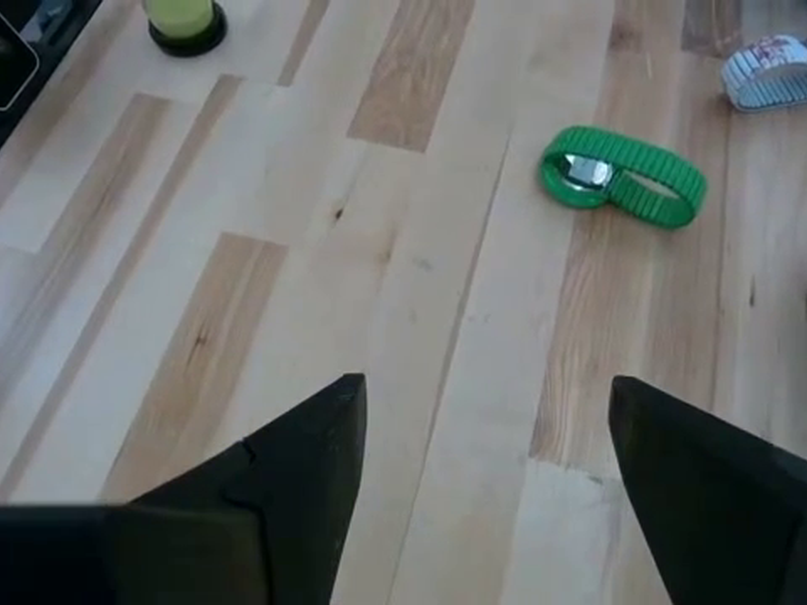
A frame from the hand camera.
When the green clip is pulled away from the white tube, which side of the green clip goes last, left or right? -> right
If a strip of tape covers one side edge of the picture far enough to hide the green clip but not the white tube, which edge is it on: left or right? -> left
